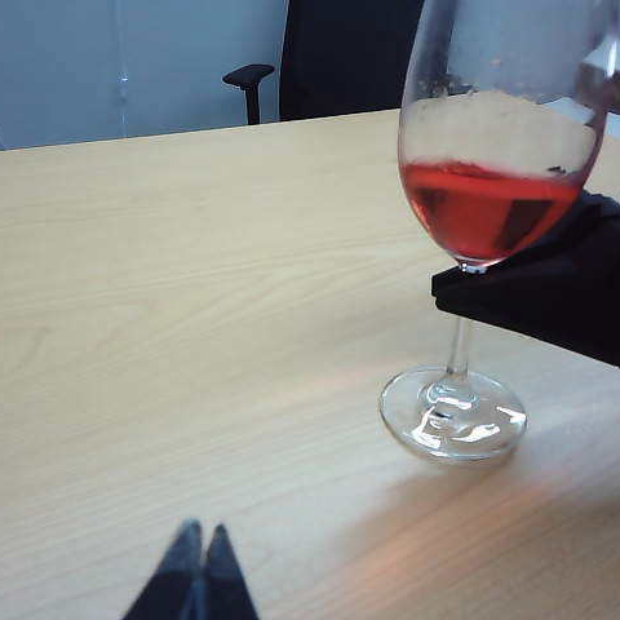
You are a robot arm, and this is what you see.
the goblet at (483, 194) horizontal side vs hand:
right
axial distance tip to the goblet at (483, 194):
6.1 in
